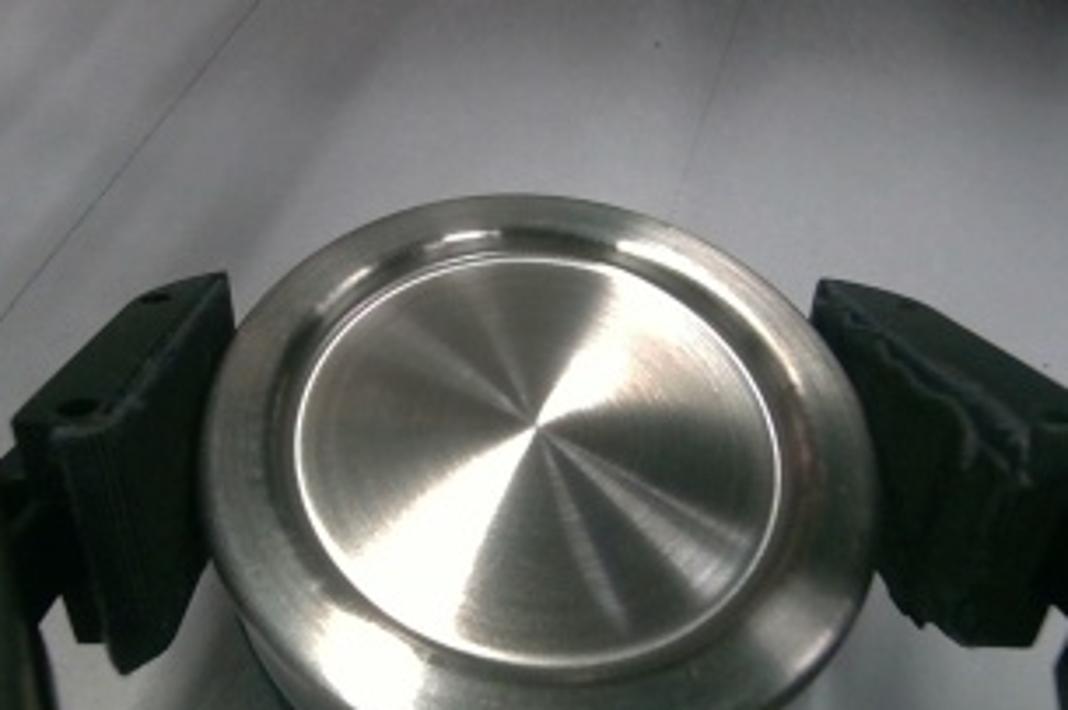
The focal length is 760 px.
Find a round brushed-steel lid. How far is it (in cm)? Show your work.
Location: (541, 470)
Endpoints: (223, 568), (860, 419)
Apparent size = sqrt((860 - 223)^2 + (568 - 419)^2) = 654 px
Physical size ≈ 6.8 cm
Distance from the camera = focal length * physical size / apparent size = 760 * 6.8 / 654 = 7.9 cm
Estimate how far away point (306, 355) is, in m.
0.086
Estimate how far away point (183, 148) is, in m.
0.136
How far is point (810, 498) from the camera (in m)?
0.077
